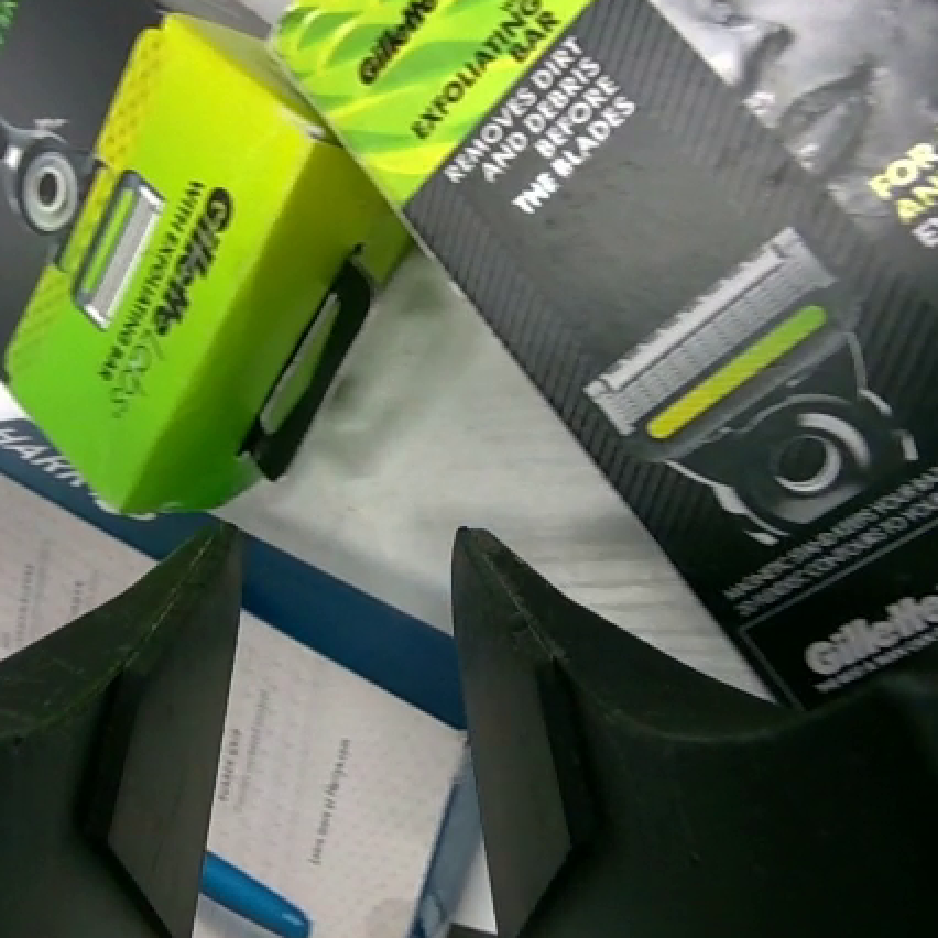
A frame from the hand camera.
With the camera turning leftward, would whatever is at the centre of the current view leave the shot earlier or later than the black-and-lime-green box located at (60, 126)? earlier
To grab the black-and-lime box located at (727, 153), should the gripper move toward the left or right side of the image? right
